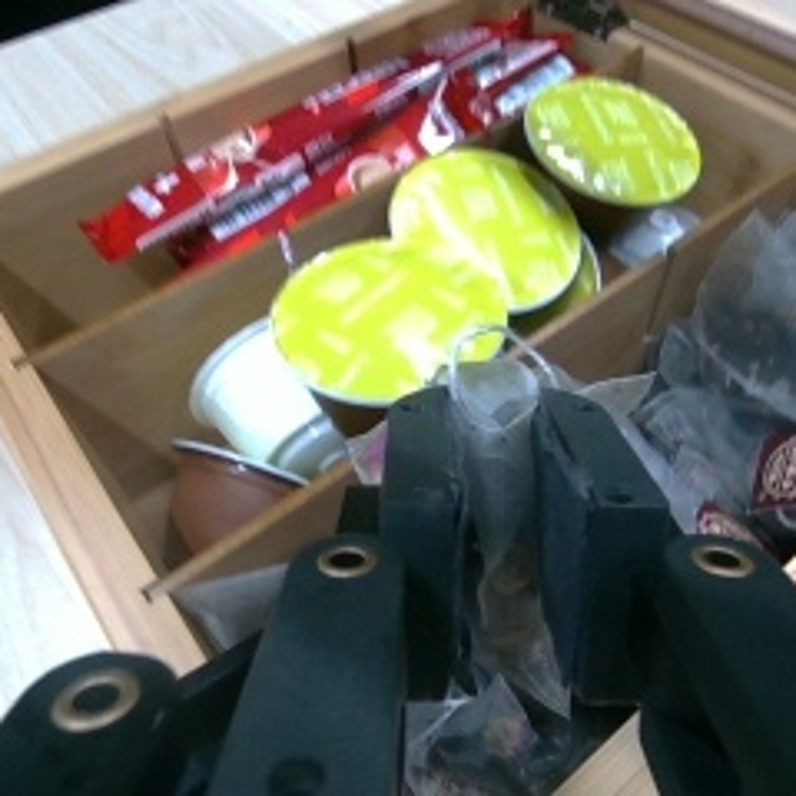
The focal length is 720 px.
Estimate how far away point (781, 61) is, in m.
0.207
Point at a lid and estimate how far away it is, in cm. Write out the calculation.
Pixel: (611, 140)
Edges: (532, 101), (695, 182)
Size in pixels = sqrt((695 - 532)^2 + (182 - 101)^2) = 182 px
Physical size ≈ 5.2 cm
Depth = focal length * physical size / size in pixels = 720 * 5.2 / 182 = 20.6 cm
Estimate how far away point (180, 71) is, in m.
0.376
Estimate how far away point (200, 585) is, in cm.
13.3
